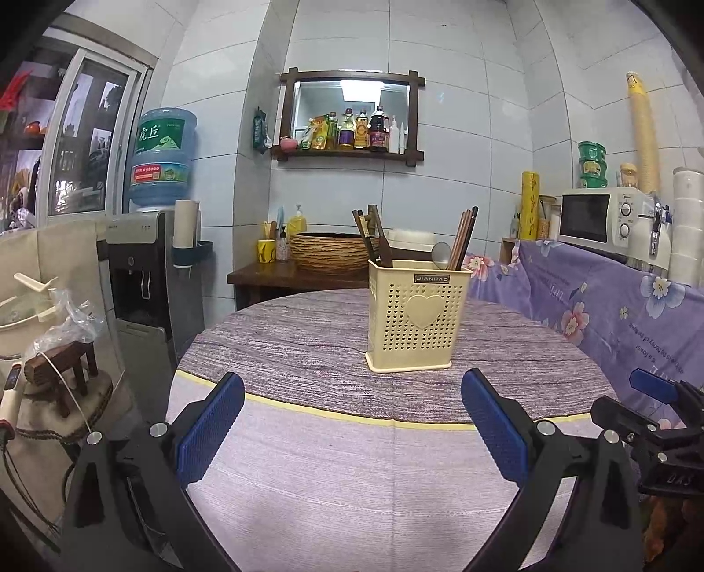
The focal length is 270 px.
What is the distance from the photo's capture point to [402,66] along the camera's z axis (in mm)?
1084

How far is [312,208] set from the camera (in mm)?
1332

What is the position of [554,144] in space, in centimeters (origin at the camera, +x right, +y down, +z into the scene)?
(105.7, -79.1, 94.4)

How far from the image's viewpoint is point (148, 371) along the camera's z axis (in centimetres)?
83.6

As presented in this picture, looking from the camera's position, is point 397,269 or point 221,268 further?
point 221,268

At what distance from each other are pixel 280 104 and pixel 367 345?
1.405 metres

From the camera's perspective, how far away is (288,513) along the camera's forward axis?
0.518 ft

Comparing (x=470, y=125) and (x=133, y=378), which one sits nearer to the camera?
(x=133, y=378)

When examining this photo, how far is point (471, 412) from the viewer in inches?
3.78

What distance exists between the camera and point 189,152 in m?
0.816

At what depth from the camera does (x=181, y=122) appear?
0.694m

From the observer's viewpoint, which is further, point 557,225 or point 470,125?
point 470,125

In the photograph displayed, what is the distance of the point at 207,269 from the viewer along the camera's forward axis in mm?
1019

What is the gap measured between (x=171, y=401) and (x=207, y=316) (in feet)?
3.007

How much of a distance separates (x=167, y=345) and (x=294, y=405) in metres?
0.796

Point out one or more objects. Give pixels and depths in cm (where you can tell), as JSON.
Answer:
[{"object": "woven basket", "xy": [330, 252], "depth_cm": 95.7}, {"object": "microwave", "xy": [599, 218]}, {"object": "metal spoon", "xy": [440, 254], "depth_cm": 40.3}, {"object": "round table", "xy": [352, 493], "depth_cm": 18.4}, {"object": "cream plastic holder", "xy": [417, 315], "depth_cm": 36.0}]

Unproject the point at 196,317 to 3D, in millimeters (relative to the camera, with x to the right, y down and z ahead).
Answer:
(-666, 93, 1012)

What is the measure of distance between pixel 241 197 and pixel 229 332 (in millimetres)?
772
